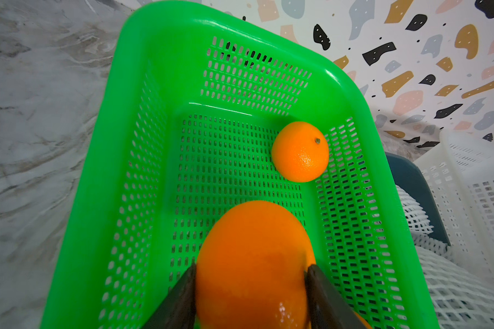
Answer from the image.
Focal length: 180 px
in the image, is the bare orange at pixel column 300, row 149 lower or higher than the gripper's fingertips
Higher.

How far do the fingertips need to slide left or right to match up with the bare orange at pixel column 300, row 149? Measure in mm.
Right 59 mm.

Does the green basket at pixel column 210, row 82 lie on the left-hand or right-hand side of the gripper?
Left.

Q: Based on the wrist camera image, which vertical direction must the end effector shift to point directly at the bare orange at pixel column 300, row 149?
Up.

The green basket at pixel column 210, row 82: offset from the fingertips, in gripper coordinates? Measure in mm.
Left 47 mm, up 76 mm and forward 178 mm.

